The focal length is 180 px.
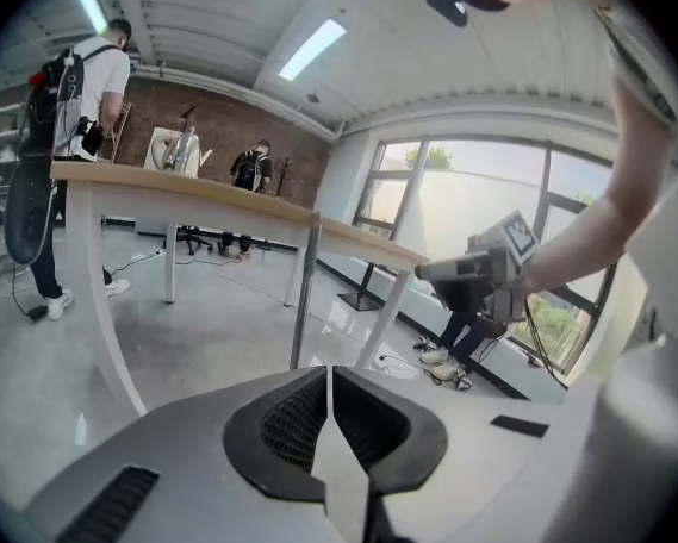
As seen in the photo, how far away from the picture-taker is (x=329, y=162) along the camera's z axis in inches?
141.95

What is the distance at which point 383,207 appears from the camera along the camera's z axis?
2.950 meters

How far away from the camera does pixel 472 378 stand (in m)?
1.269

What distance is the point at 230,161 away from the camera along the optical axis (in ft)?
8.483

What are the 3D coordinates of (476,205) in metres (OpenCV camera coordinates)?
(1.650, -0.808, 1.855)

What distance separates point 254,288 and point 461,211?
8.281 feet

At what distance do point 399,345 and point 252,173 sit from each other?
238.4cm

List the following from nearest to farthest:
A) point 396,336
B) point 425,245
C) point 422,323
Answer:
point 396,336, point 422,323, point 425,245

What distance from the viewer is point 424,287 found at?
2.182m

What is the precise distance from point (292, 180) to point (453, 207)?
2908mm

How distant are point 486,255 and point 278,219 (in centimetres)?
32.6

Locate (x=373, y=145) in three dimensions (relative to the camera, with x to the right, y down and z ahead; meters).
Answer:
(0.660, -2.313, 2.963)

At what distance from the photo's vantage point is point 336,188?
131.88 inches

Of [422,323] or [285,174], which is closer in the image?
[422,323]

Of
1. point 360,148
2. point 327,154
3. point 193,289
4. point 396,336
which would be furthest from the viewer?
point 327,154

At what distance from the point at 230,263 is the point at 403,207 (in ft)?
8.180

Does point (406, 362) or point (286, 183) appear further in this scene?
point (286, 183)

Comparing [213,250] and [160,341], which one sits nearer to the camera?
[160,341]

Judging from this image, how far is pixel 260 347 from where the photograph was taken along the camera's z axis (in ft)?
2.965

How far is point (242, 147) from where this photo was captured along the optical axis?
2598 mm

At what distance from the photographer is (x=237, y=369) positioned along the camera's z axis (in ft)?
2.293

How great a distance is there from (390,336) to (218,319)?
1.427 metres

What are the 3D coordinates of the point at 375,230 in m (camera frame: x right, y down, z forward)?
(0.626, -0.697, 3.008)
